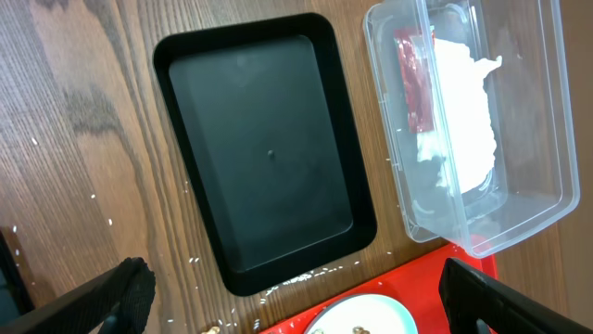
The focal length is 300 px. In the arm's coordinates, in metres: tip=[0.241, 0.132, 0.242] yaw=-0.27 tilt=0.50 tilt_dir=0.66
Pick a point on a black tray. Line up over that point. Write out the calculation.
Black tray: pixel (250, 75)
Spot straight below the gripper: (224, 184)
Offset right in the image ≈ 0.029 m
Offset up in the image ≈ 0.122 m
Image right, in the arm's axes = (cos(yaw), sin(yaw)) = (cos(-0.27), sin(-0.27)) = (0.964, -0.267)
Image up, in the arm's axes = (-sin(yaw), cos(yaw)) = (0.267, 0.964)
Move = offset right × image right + offset up × image up = 0.029 × (0.964, -0.267) + 0.122 × (0.267, 0.964) = (0.061, 0.110) m
New position = tip + move = (0.241, 0.132) + (0.061, 0.110) = (0.302, 0.242) m
Distance to move = √(0.061² + 0.110²) = 0.126 m
Lined up before moving (within 0.02 m)? 0.126 ≥ 0.02, so no
